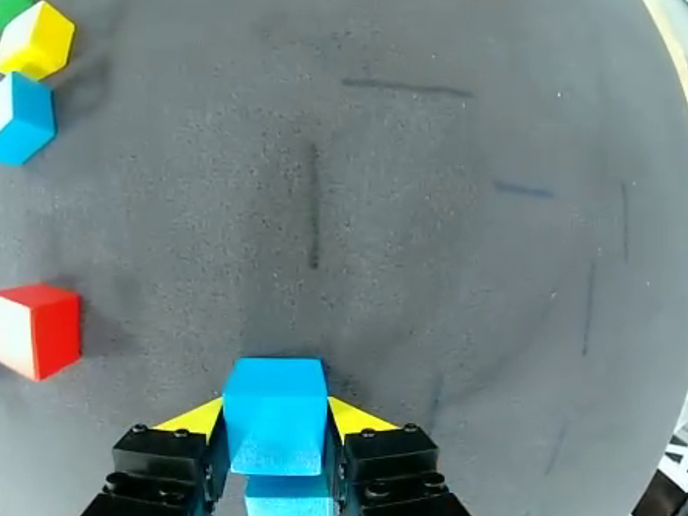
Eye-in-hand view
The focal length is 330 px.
[INFO] the blue cube at 275,411 to point 366,312 straight line: 4.6 centimetres
[INFO] the blue cube at 275,411 range from camera: 8.2 centimetres
[INFO] lens-to-point 188,352 distance: 10.6 centimetres
[INFO] point 366,312 observed depth: 11.1 centimetres
[INFO] depth of point 536,178: 11.4 centimetres
